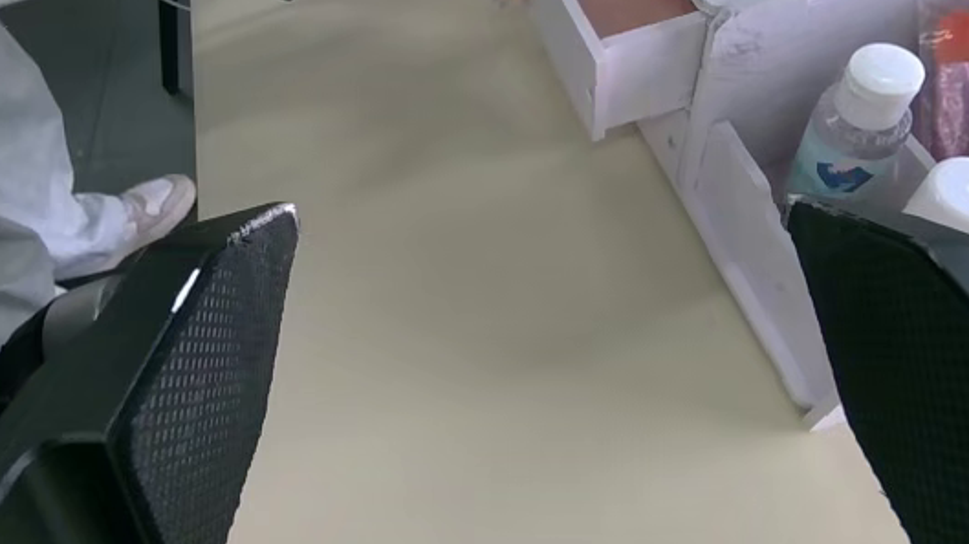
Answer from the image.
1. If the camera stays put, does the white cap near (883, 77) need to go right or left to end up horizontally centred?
left
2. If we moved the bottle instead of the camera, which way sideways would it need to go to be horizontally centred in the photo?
left
